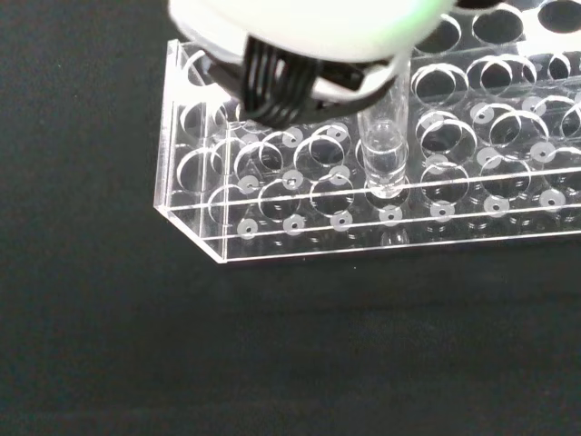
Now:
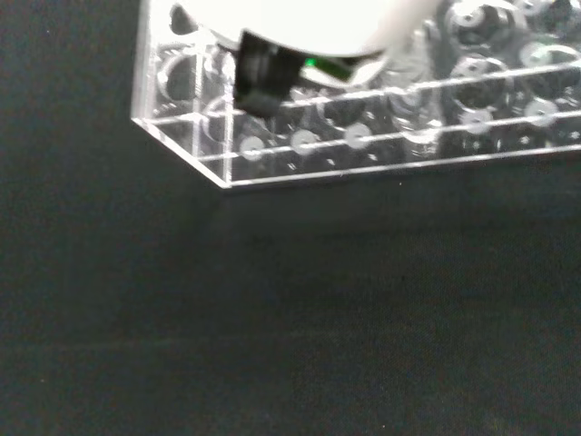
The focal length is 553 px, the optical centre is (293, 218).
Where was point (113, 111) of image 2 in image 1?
[121, 192]
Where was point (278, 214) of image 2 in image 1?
[269, 289]
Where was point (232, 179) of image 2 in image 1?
[228, 256]
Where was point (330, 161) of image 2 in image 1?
[316, 239]
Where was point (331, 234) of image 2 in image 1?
[317, 308]
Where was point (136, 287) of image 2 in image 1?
[136, 354]
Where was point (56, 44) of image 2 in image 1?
[71, 130]
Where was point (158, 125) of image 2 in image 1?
[174, 211]
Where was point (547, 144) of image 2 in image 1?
[502, 232]
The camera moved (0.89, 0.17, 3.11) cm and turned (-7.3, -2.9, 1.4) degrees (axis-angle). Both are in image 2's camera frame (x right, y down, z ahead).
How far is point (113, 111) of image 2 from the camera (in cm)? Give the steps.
Match in image 1: (121, 192)
Lens distortion: small
Corrected for the turn = (121, 192) rotated by (7.3, 2.9, -1.4) degrees = (148, 125)
Disparity in x = 148 - 113 = 35 px
Pixels from centre = 148 - 293 = -145 px
Depth = (focal length × move right - pixels from centre × move ahead) / disparity = (553 × 0.89 - (-145) × 3.11) / 35 = (492.17 - (-450.95)) / 35 = 943.12 / 35 = 26.9 cm
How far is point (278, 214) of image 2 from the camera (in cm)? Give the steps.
Match in image 1: (269, 289)
Lens distortion: small
Corrected for the turn = (269, 289) rotated by (7.3, 2.9, -1.4) degrees = (298, 218)
Disparity in x = 298 - 278 = 20 px
Pixels from centre = 298 - 293 = 5 px
Depth = (focal length × move right - pixels from centre × move ahead) / disparity = (553 × 0.89 - 5 × 3.11) / 20 = (492.17 - 15.55) / 20 = 476.62 / 20 = 23.8 cm
